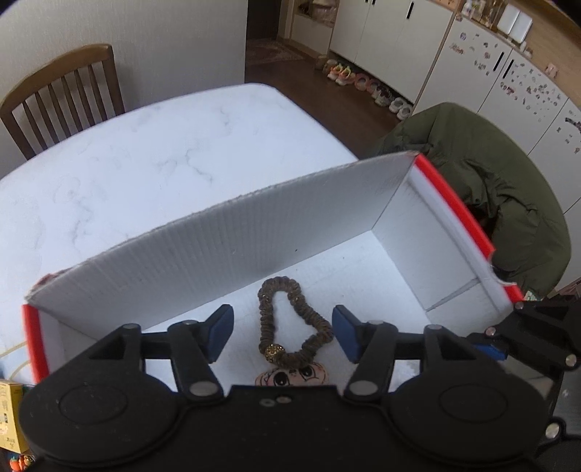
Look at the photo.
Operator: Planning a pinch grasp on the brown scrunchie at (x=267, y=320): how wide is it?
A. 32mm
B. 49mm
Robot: B
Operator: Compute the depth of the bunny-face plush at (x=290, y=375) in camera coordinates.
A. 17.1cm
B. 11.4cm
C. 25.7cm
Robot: A
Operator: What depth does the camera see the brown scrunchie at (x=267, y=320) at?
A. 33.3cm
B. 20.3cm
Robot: B
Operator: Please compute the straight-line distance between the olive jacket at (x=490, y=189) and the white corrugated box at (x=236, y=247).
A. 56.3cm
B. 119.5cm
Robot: A
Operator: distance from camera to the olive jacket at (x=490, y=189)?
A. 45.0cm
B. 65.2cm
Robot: A
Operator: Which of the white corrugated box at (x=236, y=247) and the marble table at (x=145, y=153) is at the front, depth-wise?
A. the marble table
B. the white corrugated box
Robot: B
